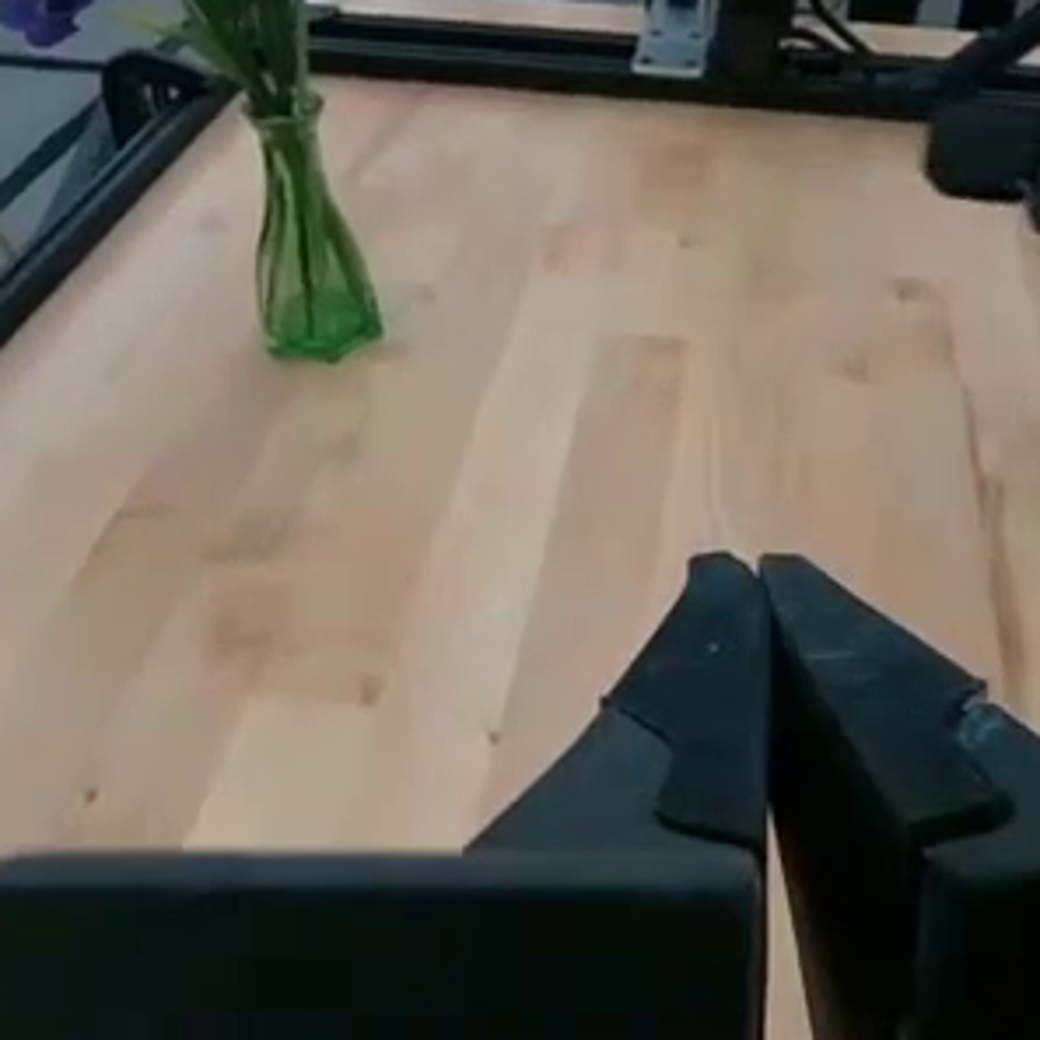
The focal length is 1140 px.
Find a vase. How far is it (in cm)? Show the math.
Location: (316, 285)
Opposite edges: (274, 118), (331, 360)
Size in the image = √((331 - 274)² + (360 - 118)²) = 249 px
Physical size ≈ 12.3 cm
Depth = focal length × physical size / size in the image = 1140 × 12.3 / 249 = 56.3 cm
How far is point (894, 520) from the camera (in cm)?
50.3
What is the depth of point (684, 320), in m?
0.614
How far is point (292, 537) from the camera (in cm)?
48.5
